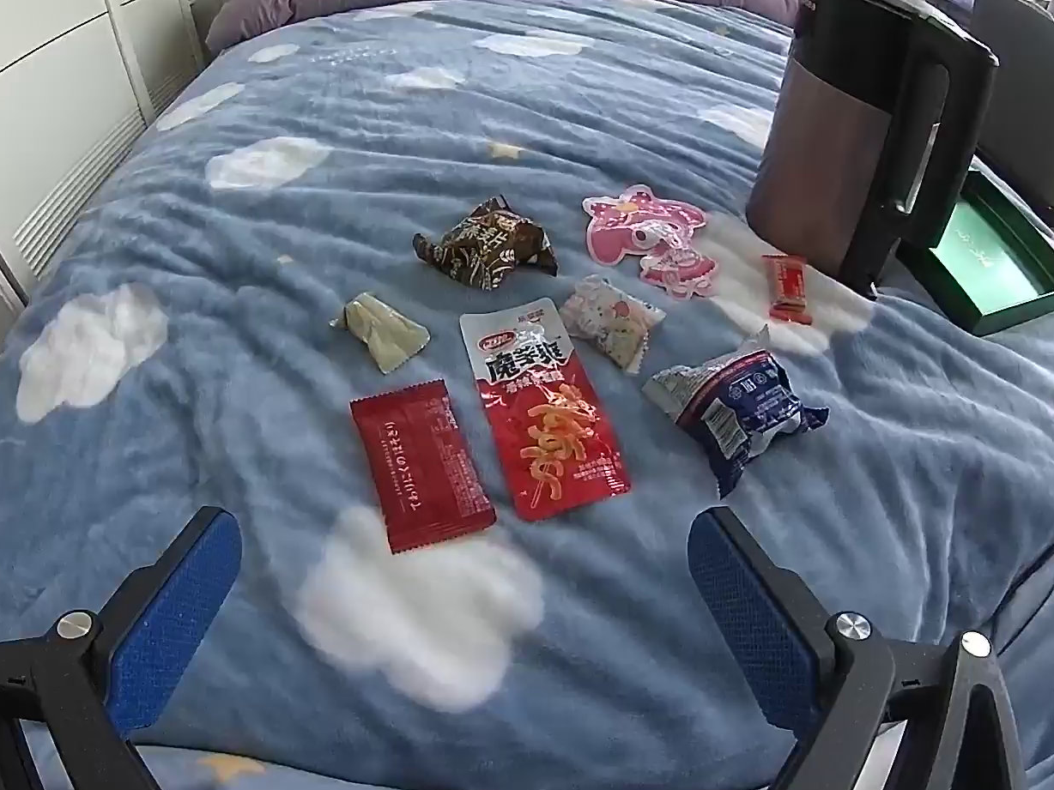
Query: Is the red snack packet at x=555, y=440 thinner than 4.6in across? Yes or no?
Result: yes
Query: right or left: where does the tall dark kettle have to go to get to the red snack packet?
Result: left
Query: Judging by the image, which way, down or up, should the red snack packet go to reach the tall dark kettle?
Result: up
